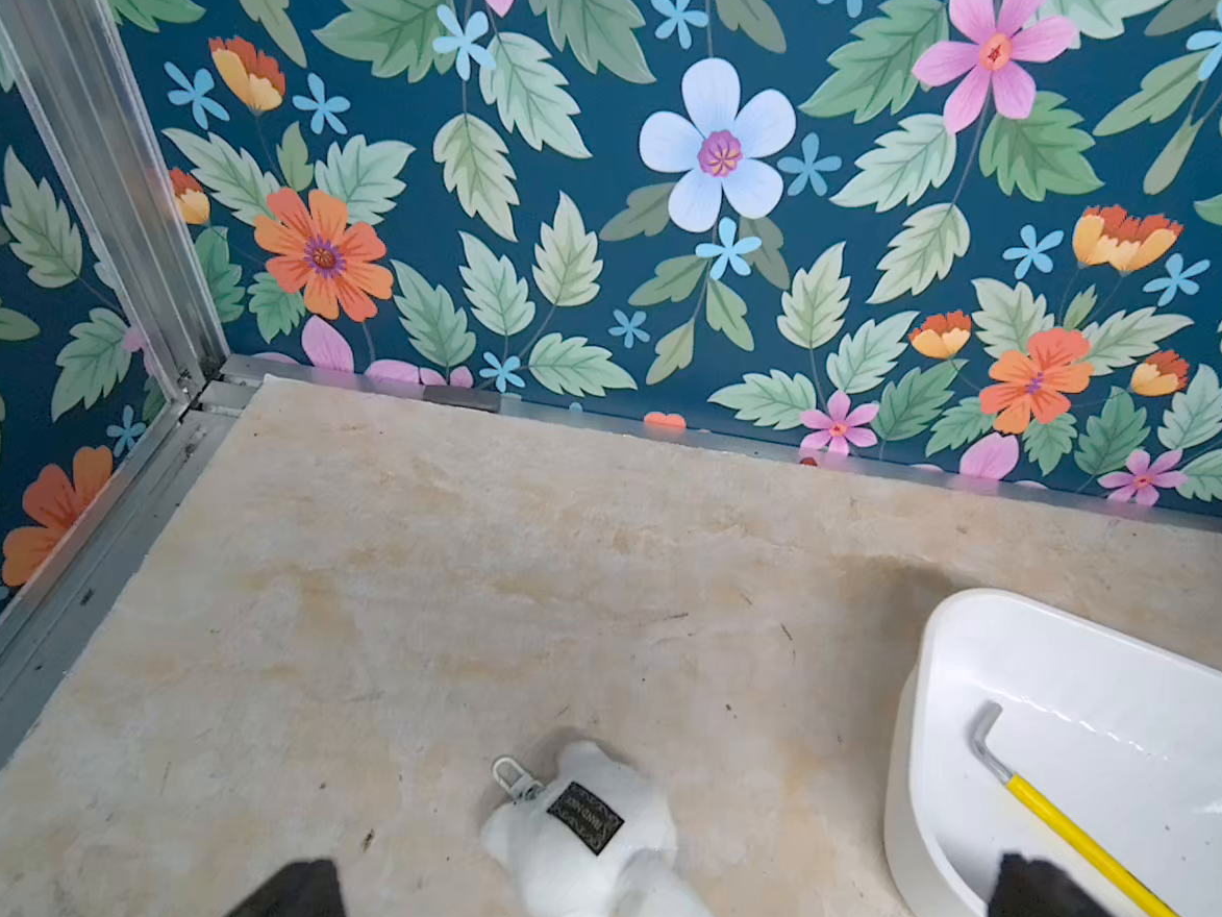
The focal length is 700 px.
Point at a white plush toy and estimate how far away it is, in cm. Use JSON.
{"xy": [600, 865], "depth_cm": 28.2}
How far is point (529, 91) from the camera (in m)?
0.386
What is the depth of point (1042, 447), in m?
0.523
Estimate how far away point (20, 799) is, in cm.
30.2
